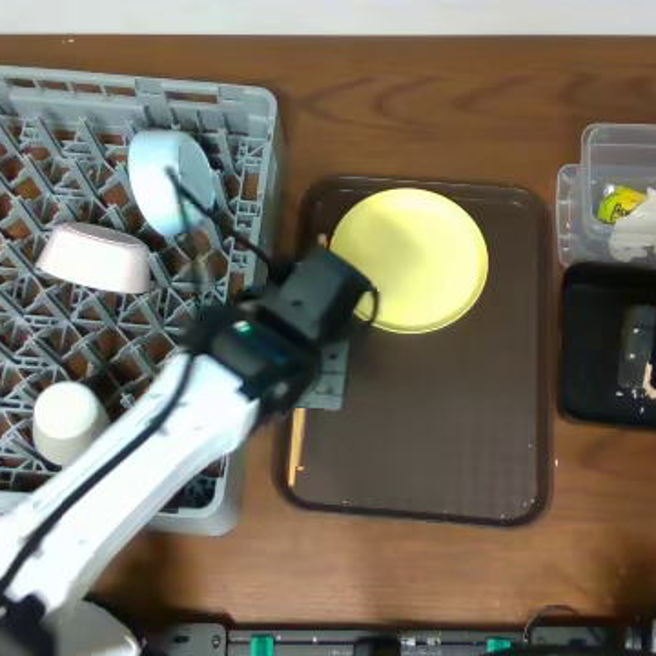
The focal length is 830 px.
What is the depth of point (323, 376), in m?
0.719
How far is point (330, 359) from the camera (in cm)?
71.9
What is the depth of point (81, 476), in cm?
46.0
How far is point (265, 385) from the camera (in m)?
0.526
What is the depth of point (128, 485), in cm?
46.4
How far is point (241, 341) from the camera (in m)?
0.544
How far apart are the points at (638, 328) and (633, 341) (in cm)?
1.1
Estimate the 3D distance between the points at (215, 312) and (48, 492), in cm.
16.4
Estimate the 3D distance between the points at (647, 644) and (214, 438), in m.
0.425
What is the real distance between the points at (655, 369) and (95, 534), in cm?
44.6
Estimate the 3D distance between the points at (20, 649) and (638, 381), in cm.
50.4
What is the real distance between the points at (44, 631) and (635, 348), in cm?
49.2
